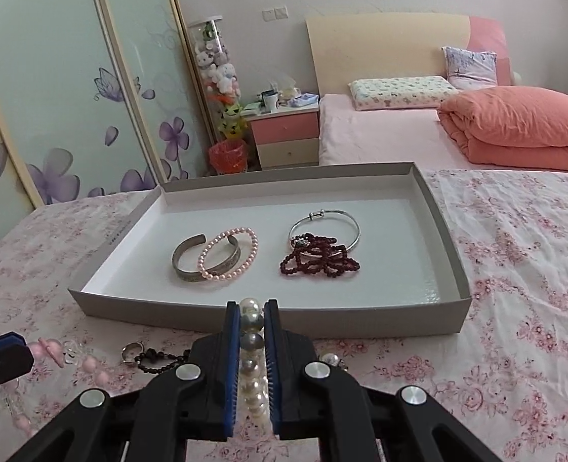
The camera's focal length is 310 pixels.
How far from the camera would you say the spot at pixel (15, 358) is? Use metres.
0.107 metres
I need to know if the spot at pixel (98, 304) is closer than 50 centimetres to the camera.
yes
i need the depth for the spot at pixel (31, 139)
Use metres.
0.830 metres
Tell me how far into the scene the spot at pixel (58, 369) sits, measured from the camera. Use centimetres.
19.8 centimetres
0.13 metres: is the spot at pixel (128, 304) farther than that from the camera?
yes
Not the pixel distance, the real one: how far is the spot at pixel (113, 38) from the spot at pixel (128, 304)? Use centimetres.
159.4 centimetres
